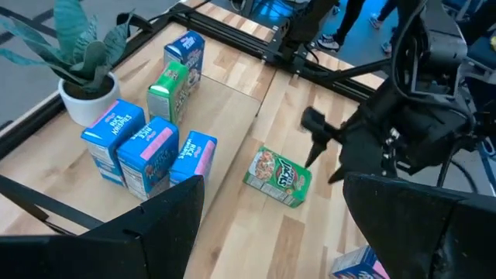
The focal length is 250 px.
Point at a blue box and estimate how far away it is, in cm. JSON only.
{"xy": [191, 165], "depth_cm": 31.8}
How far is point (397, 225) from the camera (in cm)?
7.4
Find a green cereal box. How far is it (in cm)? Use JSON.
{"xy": [281, 178], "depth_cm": 48.9}
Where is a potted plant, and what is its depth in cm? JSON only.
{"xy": [83, 69], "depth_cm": 37.3}
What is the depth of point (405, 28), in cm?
31.3
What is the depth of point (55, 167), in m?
0.438
